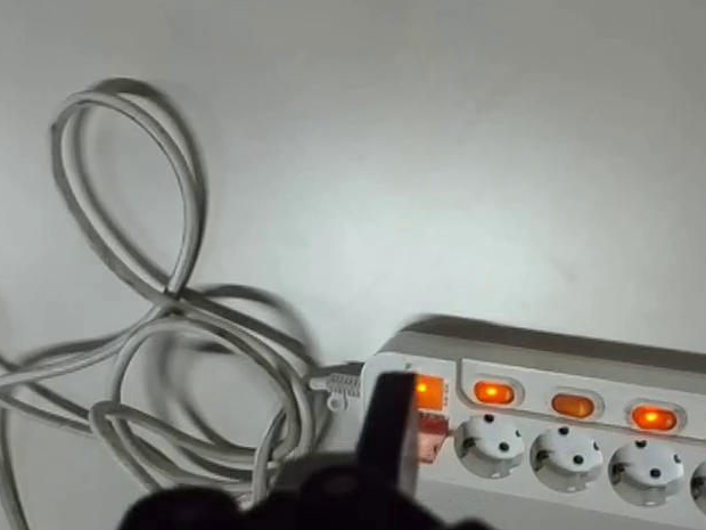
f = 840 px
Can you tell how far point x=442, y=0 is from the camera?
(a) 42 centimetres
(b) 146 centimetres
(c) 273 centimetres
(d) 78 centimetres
(a) 42 centimetres
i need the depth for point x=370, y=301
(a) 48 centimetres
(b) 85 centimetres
(a) 48 centimetres
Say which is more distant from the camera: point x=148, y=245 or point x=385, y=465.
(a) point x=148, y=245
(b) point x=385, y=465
(a) point x=148, y=245
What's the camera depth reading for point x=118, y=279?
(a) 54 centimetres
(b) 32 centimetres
(a) 54 centimetres
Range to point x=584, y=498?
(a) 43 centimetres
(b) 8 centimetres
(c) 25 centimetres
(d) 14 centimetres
(a) 43 centimetres
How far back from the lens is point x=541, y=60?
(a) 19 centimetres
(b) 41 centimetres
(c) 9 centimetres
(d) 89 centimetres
(b) 41 centimetres
